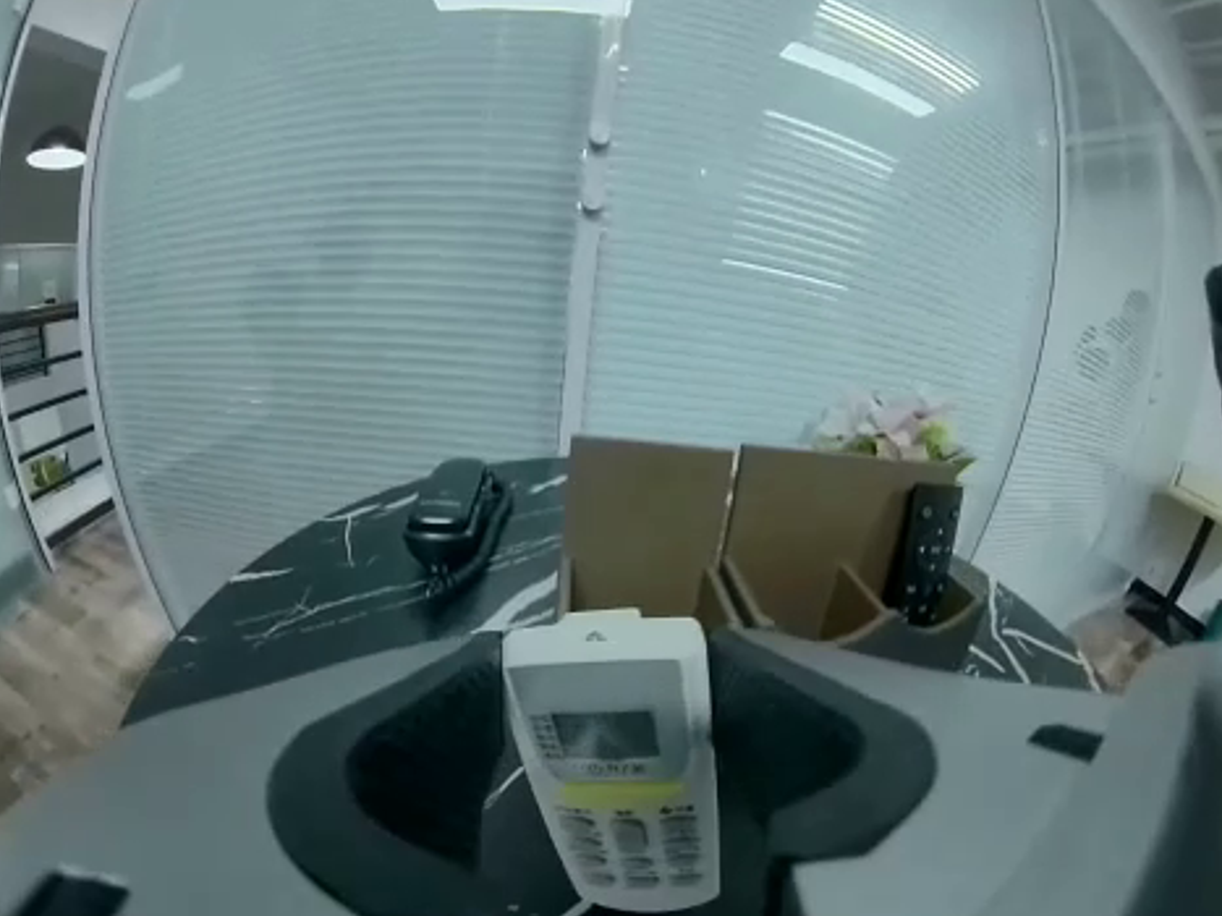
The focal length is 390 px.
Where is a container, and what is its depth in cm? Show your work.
Location: (658, 529)
Edges: (567, 527), (719, 539)
Size in the image = sqrt((719 - 567)^2 + (539 - 527)^2) = 152 px
Physical size: about 7.8 cm
Distance = focal length * physical size / size in the image = 390 * 7.8 / 152 = 20.0 cm
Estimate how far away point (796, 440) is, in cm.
69.2
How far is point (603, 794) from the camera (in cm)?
7.4
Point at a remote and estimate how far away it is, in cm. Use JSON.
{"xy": [613, 757], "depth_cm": 7.2}
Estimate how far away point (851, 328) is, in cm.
62.5
